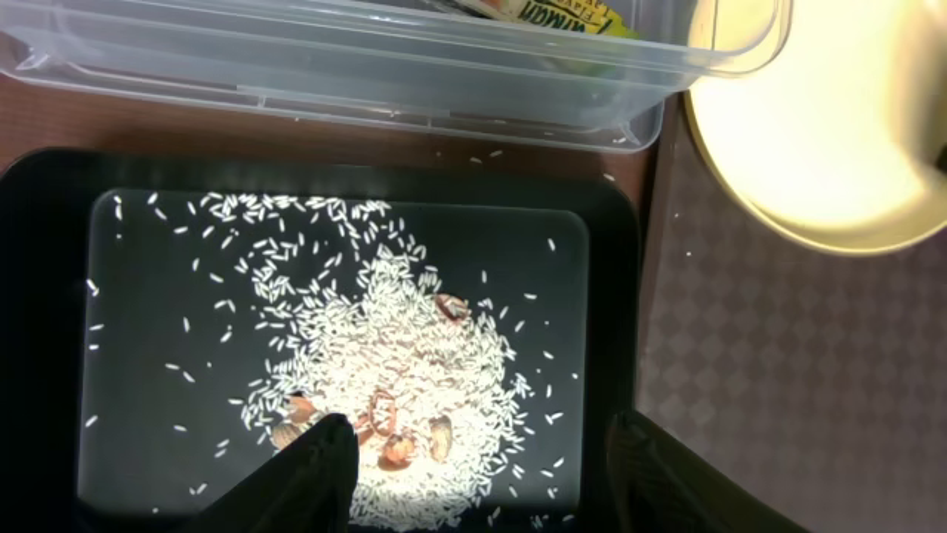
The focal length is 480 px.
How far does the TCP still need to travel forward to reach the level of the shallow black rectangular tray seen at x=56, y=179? 129 mm from the fingertips.
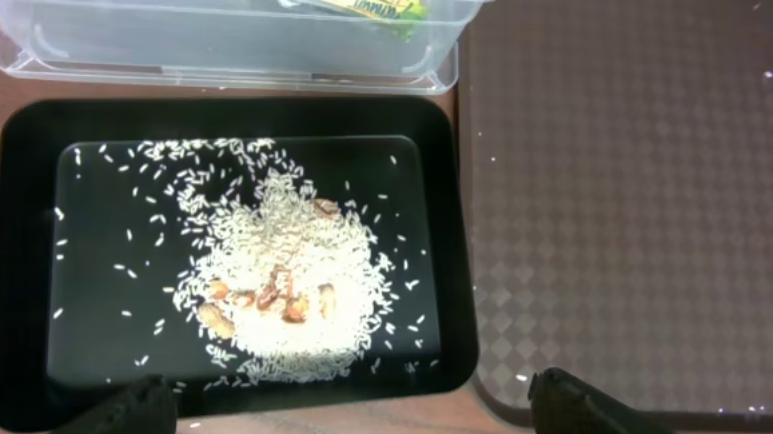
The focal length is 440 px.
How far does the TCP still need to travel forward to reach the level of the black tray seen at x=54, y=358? 134 mm from the fingertips.
